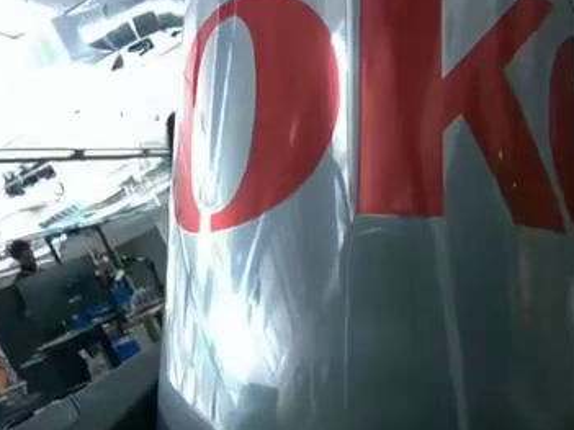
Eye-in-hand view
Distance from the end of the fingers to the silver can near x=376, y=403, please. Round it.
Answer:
About 5 centimeters straight-line.
